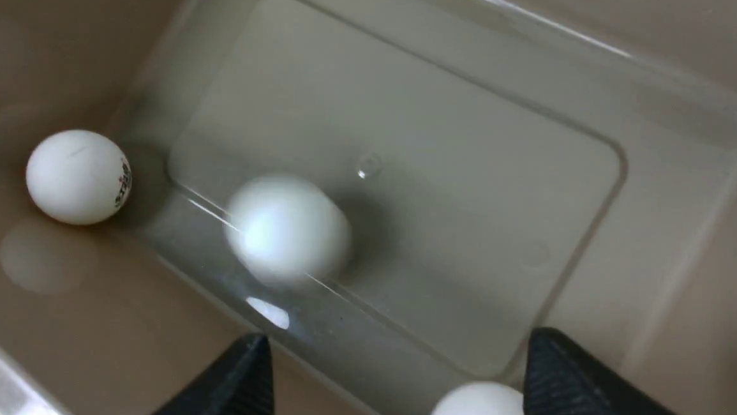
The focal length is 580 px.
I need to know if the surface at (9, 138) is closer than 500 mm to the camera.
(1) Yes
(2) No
(1) Yes

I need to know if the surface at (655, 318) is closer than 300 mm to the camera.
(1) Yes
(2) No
(1) Yes

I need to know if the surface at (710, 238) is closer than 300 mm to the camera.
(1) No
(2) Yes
(2) Yes

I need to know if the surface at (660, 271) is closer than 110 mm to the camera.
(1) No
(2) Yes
(1) No

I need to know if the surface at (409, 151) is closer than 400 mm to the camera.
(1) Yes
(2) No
(1) Yes

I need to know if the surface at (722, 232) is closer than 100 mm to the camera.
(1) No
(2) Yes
(1) No

